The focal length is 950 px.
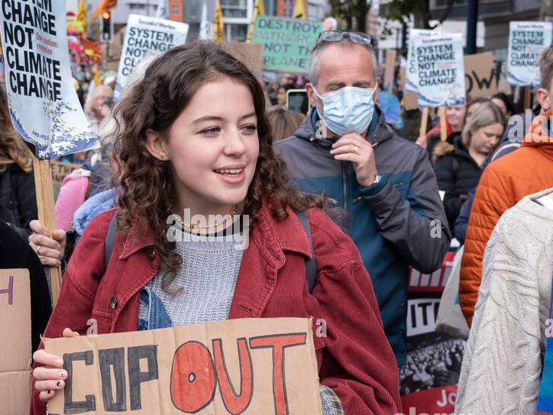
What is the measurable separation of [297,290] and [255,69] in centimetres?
424

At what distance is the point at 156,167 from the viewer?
2.39 m

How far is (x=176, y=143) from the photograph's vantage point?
2.30 m

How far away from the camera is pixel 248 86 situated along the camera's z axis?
2342mm

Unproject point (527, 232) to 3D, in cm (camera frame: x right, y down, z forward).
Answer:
(65, 7, 250)

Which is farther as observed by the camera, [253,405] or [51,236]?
[51,236]

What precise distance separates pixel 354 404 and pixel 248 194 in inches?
22.8

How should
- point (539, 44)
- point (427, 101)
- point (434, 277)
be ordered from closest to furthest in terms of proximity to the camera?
point (434, 277) → point (427, 101) → point (539, 44)

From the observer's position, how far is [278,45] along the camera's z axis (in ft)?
35.4

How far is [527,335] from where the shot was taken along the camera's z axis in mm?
2434

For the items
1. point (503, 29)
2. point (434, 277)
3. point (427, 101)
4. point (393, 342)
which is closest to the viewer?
point (393, 342)

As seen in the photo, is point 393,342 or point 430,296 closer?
point 393,342

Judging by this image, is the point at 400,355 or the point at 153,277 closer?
the point at 153,277

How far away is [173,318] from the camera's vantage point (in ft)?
7.39

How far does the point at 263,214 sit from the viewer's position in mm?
2325

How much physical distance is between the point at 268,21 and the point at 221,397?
900 centimetres

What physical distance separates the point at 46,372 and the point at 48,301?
58cm

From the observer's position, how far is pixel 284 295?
2219mm

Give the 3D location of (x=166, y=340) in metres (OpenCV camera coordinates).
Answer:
(-0.25, 0.30, 2.11)

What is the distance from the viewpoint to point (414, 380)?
503cm

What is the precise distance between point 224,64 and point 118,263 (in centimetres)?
55

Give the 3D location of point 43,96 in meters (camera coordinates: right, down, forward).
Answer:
(-0.83, -0.40, 3.38)

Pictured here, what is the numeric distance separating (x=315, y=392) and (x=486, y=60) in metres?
12.2
